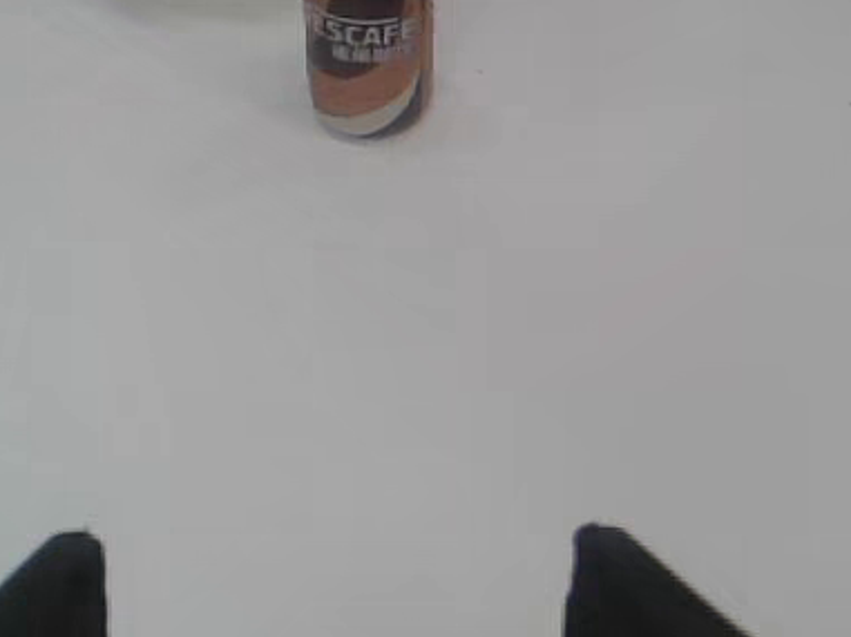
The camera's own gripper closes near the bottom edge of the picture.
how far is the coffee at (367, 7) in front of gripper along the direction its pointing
36.6 cm or so.
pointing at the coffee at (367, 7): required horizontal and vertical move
You'd go 1.7 cm to the right and 2.9 cm up.
